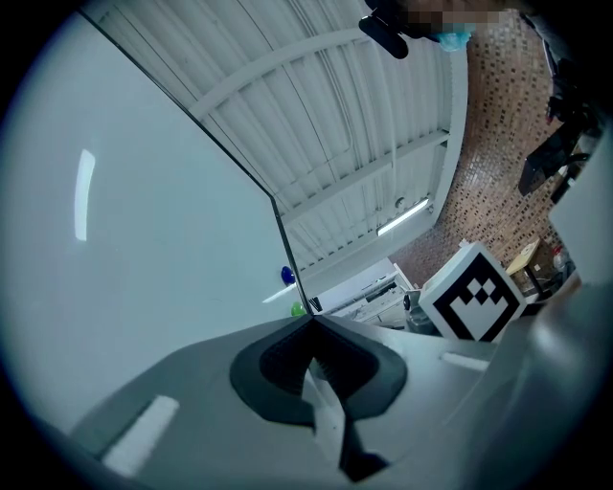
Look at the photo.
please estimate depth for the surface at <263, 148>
126.3 centimetres
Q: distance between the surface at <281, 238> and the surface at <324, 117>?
156.3 centimetres
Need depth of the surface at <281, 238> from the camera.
29.8 centimetres
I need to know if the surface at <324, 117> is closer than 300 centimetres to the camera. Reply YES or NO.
YES
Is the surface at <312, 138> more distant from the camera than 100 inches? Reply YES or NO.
NO
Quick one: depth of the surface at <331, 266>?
326.6 centimetres
